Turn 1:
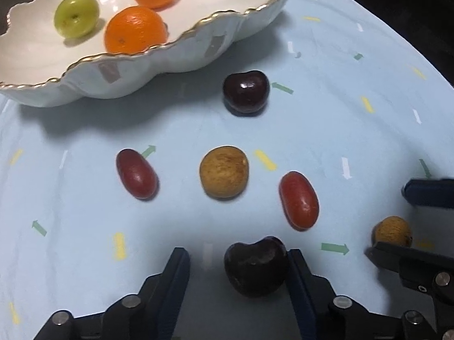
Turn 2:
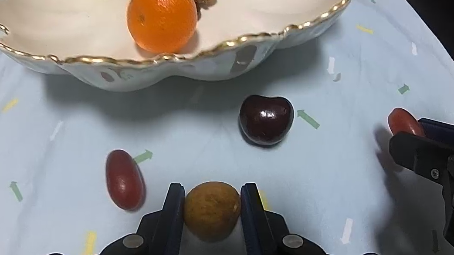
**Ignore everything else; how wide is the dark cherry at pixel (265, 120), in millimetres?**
approximately 30 mm

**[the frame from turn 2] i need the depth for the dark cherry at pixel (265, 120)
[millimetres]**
approximately 138 mm

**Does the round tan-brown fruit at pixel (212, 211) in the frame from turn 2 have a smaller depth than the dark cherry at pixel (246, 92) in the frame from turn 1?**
yes

